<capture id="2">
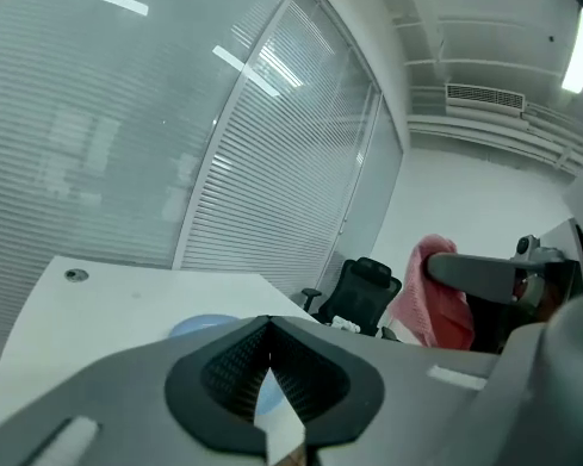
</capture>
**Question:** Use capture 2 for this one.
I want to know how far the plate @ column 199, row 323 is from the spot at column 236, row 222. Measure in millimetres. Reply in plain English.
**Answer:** About 449 mm apart.

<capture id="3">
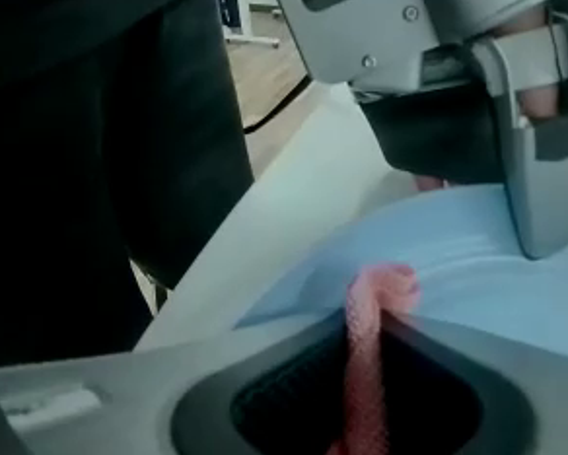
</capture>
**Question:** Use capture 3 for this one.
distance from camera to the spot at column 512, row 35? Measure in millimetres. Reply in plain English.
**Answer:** It's roughly 73 mm from the lens.

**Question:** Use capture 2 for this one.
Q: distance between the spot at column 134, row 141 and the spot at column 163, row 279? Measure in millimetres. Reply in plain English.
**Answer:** It comes to 422 mm.

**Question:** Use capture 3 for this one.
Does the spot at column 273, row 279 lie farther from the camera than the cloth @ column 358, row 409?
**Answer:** yep

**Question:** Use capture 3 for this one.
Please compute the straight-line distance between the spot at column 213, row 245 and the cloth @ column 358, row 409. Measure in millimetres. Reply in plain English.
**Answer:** Somewhere around 101 mm.

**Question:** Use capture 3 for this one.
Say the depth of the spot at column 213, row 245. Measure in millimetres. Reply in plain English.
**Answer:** That's 149 mm.

